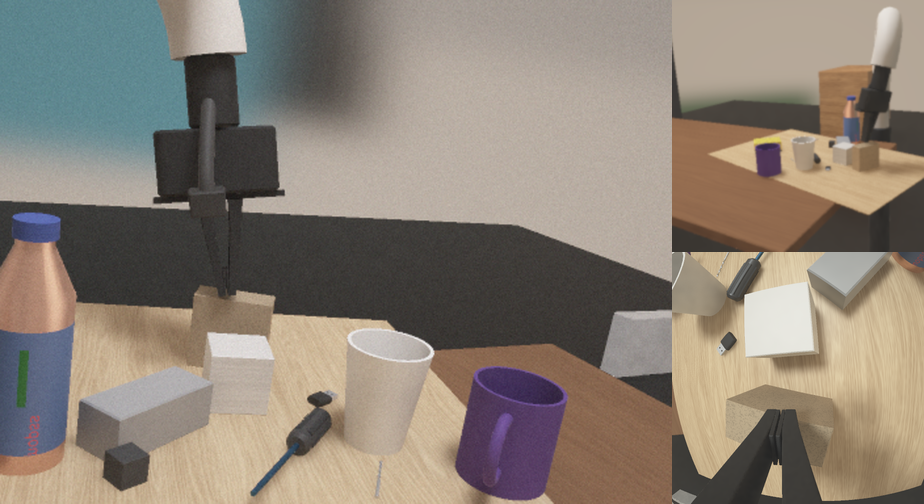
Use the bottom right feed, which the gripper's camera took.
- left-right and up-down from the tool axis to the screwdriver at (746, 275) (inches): 2.0 left / 5.0 up
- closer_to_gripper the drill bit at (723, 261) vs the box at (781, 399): box
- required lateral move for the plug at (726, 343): left
